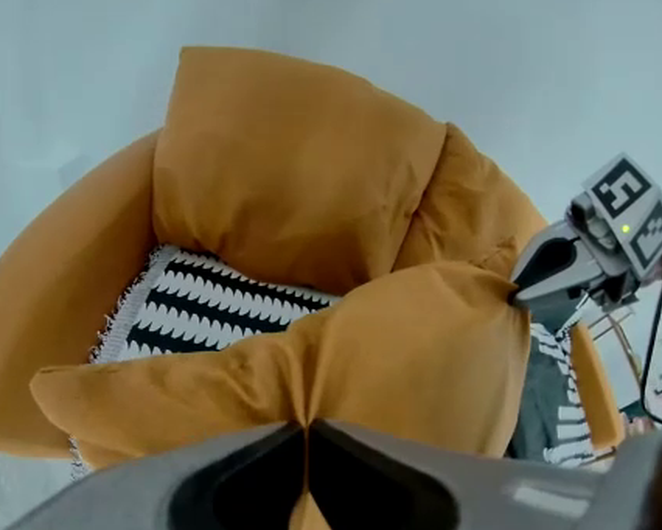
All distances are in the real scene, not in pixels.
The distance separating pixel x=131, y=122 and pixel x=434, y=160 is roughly 70.6cm.
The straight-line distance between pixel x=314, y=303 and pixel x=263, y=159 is 25.5cm.
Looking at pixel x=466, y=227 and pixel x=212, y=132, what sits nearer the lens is pixel x=212, y=132.
